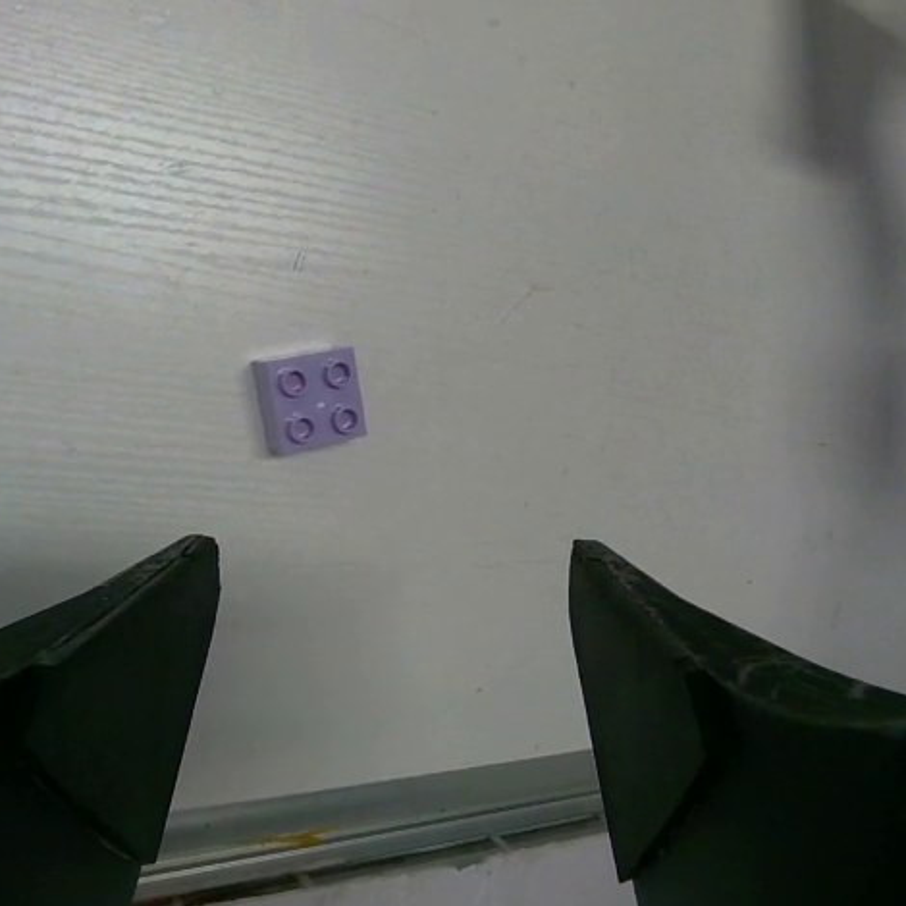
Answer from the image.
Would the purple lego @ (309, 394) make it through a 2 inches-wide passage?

Yes.

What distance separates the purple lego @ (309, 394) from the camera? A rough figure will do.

26 centimeters.

